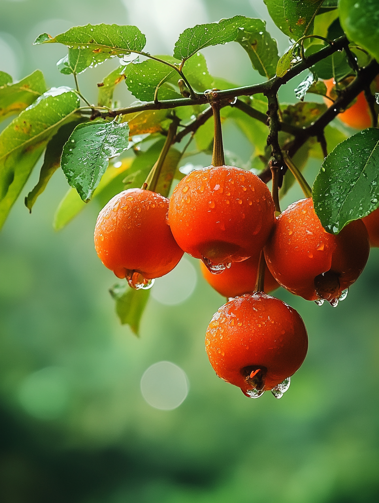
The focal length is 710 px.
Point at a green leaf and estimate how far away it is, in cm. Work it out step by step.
Location: (100, 39)
Edges: (36, 37), (145, 40)
Apparent span = √((145 − 36)² + (40 − 37)²) = 109 px
Real span ≈ 2.6 cm
Distance from the camera = focal length × real span ÷ apparent span = 710 × 2.6 ÷ 109 = 16.9 cm
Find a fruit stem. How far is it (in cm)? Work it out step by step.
Location: (162, 158)
Edges: (148, 189), (177, 117)
Apparent span = √((177 − 148)² + (189 − 117)²) = 78 px
Real span ≈ 2.0 cm
Distance from the camera = focal length × real span ÷ apparent span = 710 × 2.0 ÷ 78 = 18.2 cm
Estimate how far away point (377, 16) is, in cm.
13.0
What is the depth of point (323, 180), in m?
0.157
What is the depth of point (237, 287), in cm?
19.5
